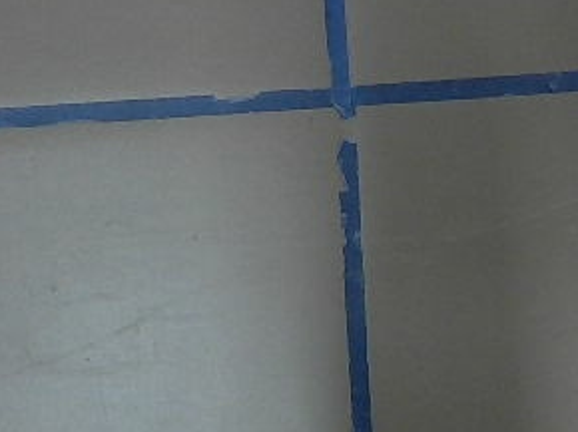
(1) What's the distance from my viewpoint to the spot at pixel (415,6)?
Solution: Approx. 0.459 m.
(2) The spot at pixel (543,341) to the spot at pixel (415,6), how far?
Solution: Approx. 0.179 m.
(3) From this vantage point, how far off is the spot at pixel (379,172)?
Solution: Approx. 0.463 m.
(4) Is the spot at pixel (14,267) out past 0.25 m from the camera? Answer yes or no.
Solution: Yes.
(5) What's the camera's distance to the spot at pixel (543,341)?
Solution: Approx. 0.468 m.
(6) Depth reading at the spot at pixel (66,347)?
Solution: Approx. 0.467 m.
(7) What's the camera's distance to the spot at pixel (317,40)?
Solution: Approx. 0.460 m.
